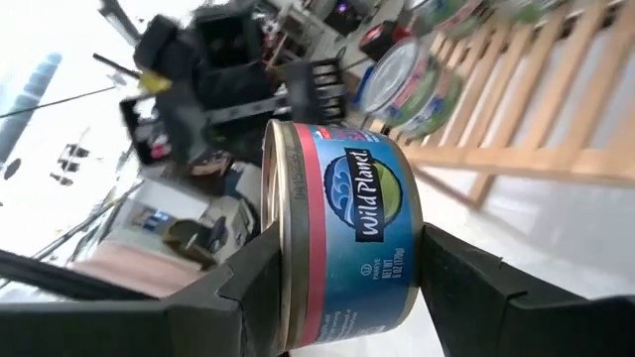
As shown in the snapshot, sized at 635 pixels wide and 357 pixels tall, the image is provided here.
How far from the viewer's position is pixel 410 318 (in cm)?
46.6

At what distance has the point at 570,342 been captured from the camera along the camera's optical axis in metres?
0.048

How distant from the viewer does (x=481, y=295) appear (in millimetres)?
69

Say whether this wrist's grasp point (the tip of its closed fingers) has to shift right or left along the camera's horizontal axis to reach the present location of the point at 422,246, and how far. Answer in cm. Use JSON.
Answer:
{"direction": "right", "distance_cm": 2.0}

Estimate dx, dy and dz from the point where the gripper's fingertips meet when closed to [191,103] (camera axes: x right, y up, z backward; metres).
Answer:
(-0.108, 0.076, -0.131)

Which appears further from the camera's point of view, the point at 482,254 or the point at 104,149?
the point at 104,149

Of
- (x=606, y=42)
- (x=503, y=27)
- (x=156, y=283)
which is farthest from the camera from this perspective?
(x=156, y=283)

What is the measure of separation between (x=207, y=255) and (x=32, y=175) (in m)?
2.033

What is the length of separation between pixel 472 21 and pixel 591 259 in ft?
0.885

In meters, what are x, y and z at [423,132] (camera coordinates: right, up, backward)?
(0.105, 0.049, -0.332)

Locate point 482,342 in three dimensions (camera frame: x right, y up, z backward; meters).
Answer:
(0.035, -0.035, -0.069)

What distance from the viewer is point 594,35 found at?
229mm

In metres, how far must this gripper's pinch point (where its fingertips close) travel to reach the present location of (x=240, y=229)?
1.114

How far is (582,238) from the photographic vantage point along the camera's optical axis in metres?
0.324

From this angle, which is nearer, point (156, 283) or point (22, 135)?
point (156, 283)

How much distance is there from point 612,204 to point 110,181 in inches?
166.73

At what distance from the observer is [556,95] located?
227 millimetres

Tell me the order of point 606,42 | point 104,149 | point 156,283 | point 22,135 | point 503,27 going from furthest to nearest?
point 104,149 > point 22,135 > point 156,283 > point 503,27 > point 606,42

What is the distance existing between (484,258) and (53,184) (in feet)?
14.207

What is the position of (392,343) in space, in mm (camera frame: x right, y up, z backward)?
(104, -242, -471)

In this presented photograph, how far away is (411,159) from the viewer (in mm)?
348

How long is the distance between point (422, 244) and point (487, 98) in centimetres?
24.1

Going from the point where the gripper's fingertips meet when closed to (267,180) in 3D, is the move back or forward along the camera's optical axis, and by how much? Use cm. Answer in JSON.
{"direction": "forward", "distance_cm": 3.1}

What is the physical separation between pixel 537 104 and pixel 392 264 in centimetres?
21.9

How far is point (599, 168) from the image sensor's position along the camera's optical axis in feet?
0.591

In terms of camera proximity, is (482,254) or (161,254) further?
(161,254)

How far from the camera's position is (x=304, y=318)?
9.1cm
